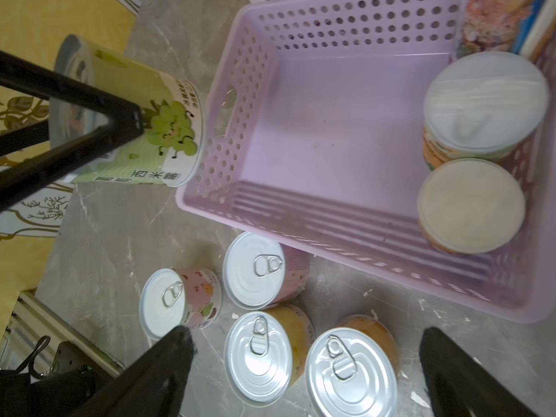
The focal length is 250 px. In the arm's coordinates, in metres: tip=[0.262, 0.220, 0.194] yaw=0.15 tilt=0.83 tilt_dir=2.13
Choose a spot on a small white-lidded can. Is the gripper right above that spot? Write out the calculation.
Small white-lidded can: at (350, 376)
Spot straight below the gripper: (371, 299)
Offset right in the picture: about -0.012 m
Offset up in the picture: about -0.051 m
Picture right, in the arm's axes = (cos(yaw), sin(yaw)) = (cos(0.15), sin(0.15)) = (0.989, 0.149)
Picture up, in the arm's axes = (-sin(yaw), cos(yaw)) = (-0.149, 0.989)
Move = offset right * picture right + offset up * picture up = -0.012 * (0.989, 0.149) + (-0.051) * (-0.149, 0.989) = (-0.004, -0.052) m
New position = tip + move = (0.262, 0.220) + (-0.004, -0.052) = (0.258, 0.168) m
Distance to move = sqrt((-0.004)^2 + (-0.052)^2) = 0.052 m
Lined up (within 0.02 m)? 0.052 >= 0.02, so no
